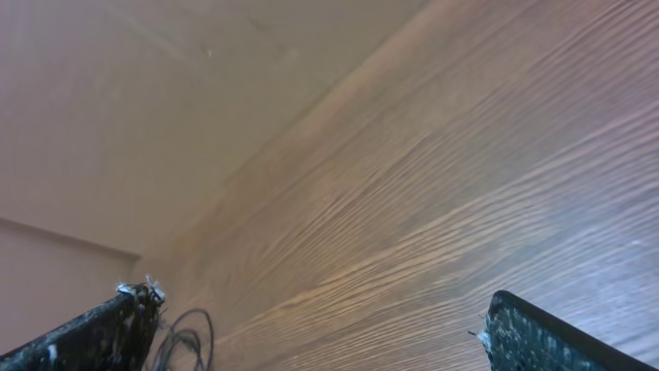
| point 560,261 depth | 30 centimeters |
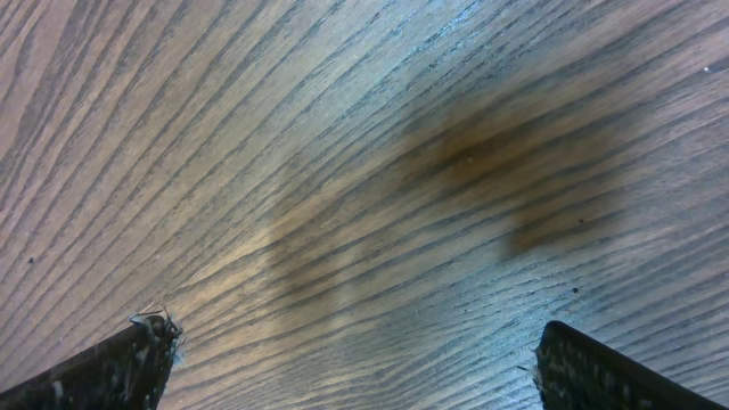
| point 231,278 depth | 16 centimeters |
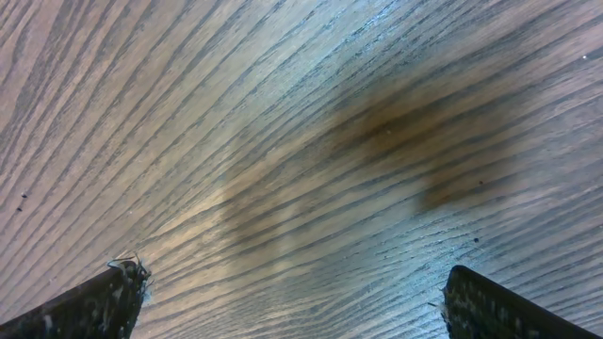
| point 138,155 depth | 15 centimeters |
